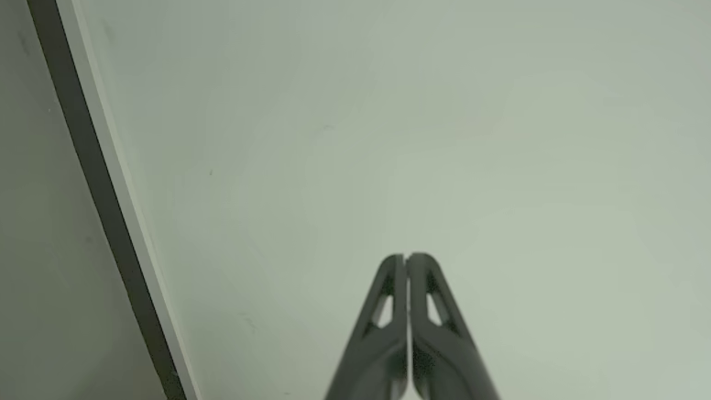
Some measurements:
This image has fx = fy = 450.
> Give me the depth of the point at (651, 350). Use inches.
Roughly 29.3 inches from the viewpoint.
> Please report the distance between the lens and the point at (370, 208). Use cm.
About 69.8 centimeters.
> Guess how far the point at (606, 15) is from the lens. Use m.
Roughly 0.545 meters from the viewpoint.
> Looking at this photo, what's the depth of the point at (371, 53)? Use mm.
Depth: 603 millimeters.
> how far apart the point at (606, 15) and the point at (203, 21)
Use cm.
It's about 51.5 centimeters.
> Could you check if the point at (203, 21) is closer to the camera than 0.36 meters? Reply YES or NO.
NO
